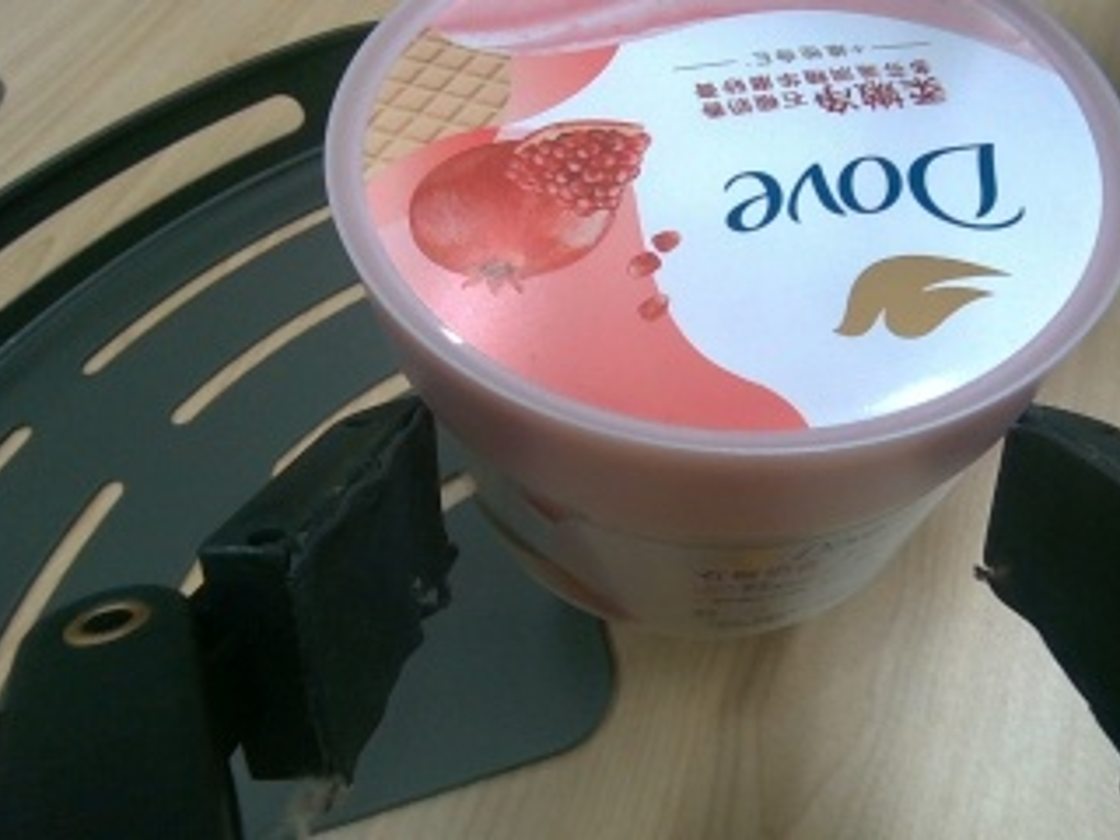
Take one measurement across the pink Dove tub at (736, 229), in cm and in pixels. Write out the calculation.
True size ≈ 6.4 cm
Edges: (383, 318), (1097, 318)
Size in the image = 1097 - 383 = 714 px
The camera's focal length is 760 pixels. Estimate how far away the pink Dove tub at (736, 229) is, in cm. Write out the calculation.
Depth = focal length × true size / size in the image = 760 × 6.4 / 714 = 6.8 cm
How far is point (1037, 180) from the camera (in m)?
0.075
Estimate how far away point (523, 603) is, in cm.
18.0
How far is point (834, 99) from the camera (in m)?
0.080
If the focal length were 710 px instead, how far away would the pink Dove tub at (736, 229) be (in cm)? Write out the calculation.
Depth = focal length × true size / size in the image = 710 × 6.4 / 714 = 6.4 cm
